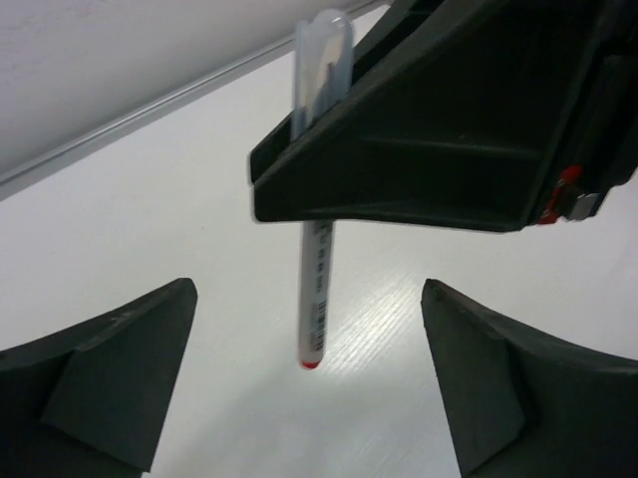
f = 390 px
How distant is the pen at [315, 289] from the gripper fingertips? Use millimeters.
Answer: around 7 millimeters
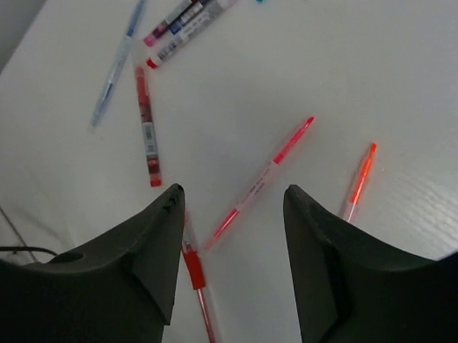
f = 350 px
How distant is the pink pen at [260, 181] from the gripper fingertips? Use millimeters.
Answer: around 129 millimeters
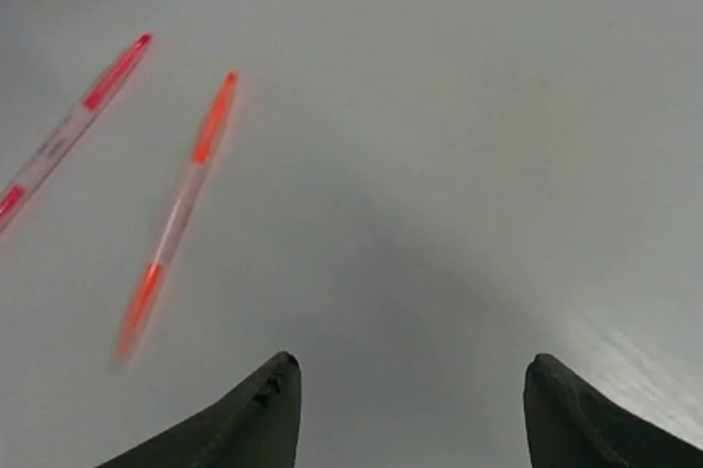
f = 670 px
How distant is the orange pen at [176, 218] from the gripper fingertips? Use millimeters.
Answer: around 188 millimeters
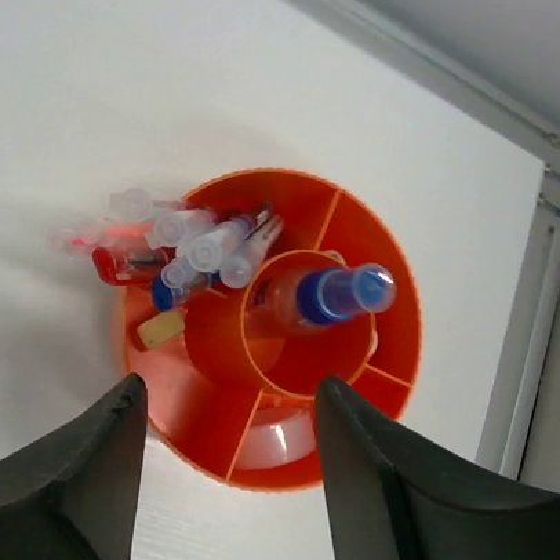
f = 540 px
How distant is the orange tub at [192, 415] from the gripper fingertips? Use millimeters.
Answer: around 155 millimeters
